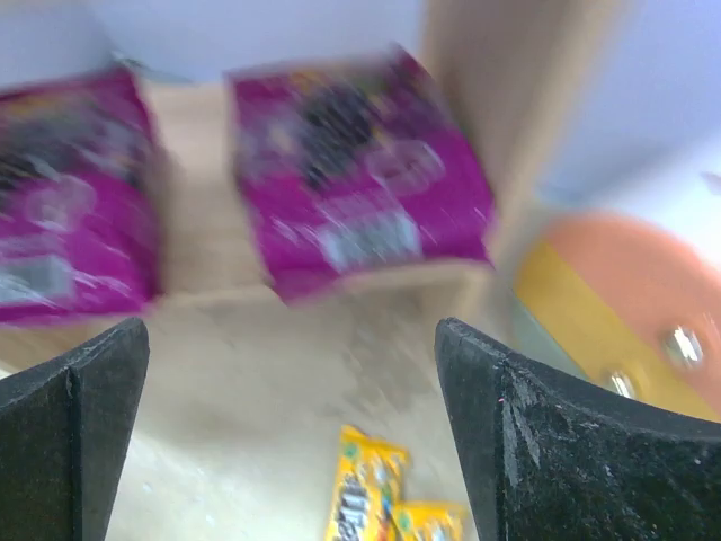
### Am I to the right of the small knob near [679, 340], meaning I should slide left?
Nope

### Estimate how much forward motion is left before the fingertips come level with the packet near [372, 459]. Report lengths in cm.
6.7

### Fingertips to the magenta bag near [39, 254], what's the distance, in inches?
7.7

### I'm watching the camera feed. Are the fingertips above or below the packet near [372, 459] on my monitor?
Above

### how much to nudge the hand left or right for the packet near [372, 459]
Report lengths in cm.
right: 7.1

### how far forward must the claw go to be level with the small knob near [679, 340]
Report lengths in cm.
6.2

